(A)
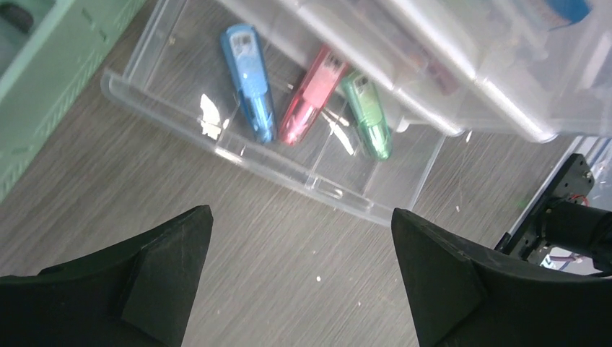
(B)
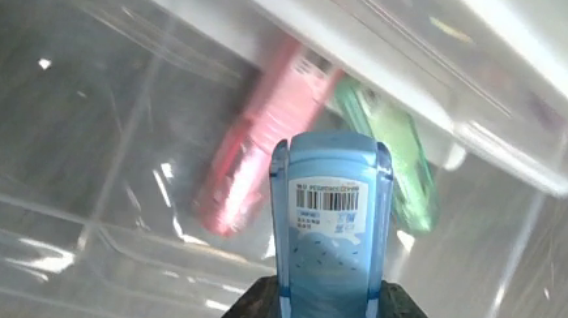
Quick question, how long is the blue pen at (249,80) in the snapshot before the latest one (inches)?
~3.5 in
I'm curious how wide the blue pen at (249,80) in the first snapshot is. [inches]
~1.0 in
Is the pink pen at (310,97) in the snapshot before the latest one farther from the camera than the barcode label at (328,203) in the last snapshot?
yes
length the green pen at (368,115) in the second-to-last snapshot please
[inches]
~3.3 in
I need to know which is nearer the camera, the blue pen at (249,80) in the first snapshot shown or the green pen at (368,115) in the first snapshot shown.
the blue pen
